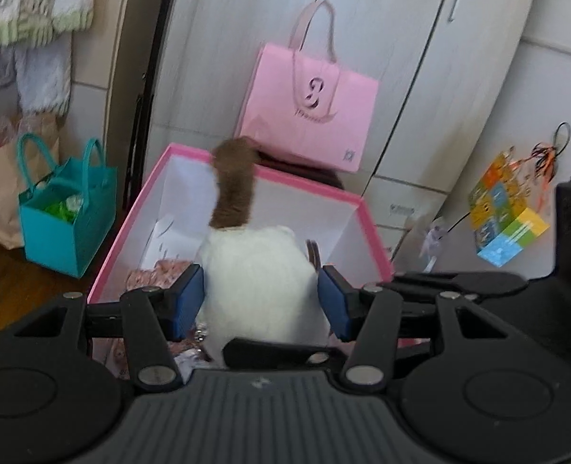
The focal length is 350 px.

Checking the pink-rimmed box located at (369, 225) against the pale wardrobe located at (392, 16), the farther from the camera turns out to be the pale wardrobe.
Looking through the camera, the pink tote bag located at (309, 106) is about 82.7 cm away.
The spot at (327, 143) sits 85.6 cm from the camera.
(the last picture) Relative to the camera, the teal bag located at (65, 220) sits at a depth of 77.6 cm.
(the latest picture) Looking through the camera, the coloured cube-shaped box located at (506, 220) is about 78.8 cm away.
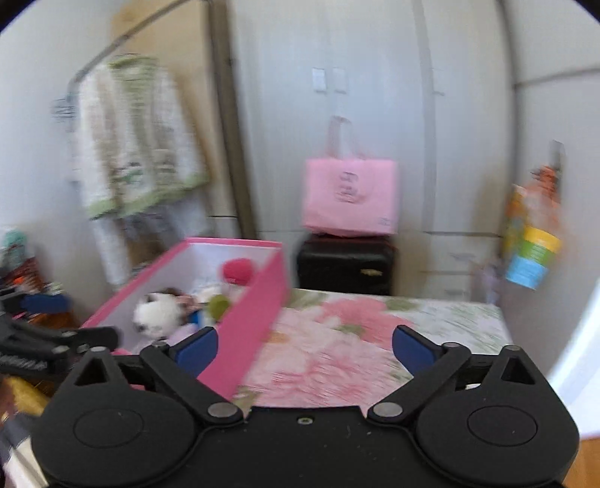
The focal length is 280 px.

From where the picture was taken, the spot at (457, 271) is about 110.2 cm away.
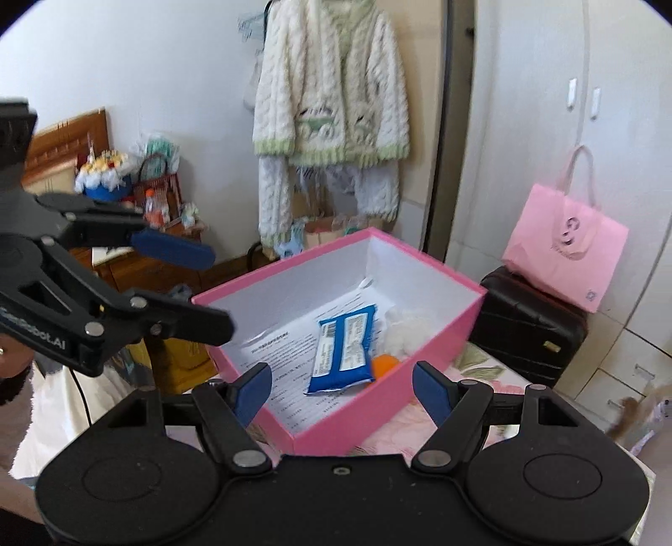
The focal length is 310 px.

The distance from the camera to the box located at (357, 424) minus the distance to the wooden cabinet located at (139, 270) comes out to -72.9 cm.
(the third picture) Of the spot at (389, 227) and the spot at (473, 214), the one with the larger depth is the spot at (389, 227).
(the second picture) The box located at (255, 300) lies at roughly 37.7 cm from the camera.
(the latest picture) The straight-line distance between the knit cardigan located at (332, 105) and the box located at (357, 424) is 91.6 cm.
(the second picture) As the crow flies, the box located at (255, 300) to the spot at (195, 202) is 103.9 cm.
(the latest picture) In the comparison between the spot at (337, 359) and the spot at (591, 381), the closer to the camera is the spot at (337, 359).
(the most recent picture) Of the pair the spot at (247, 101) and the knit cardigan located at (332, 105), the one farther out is the spot at (247, 101).
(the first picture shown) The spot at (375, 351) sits 7.3 cm from the camera.
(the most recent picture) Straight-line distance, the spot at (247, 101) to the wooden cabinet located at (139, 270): 90.2 cm.
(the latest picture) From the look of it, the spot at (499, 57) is 62.6 cm from the camera.
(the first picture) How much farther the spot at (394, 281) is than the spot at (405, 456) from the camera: 16.4 cm.
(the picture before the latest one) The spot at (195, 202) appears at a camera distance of 124.6 cm.
